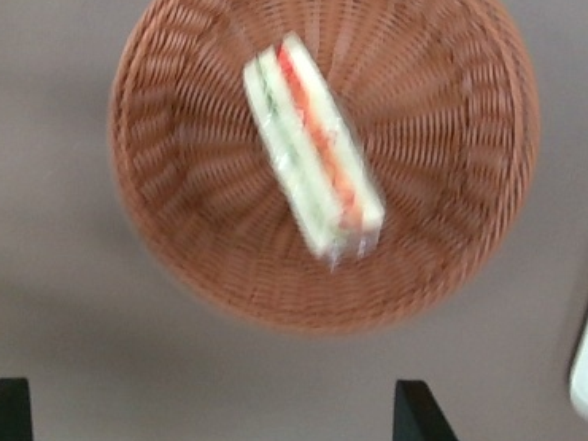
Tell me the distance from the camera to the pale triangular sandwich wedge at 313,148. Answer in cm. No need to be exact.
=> 38 centimetres
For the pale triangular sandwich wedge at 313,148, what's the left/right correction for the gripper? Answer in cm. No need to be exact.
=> right: 4 centimetres
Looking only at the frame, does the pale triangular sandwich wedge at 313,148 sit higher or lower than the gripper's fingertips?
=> higher
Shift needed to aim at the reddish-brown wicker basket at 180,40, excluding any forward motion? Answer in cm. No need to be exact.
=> left: 4 centimetres; up: 11 centimetres
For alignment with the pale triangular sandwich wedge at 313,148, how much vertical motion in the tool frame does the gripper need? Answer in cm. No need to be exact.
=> up: 4 centimetres
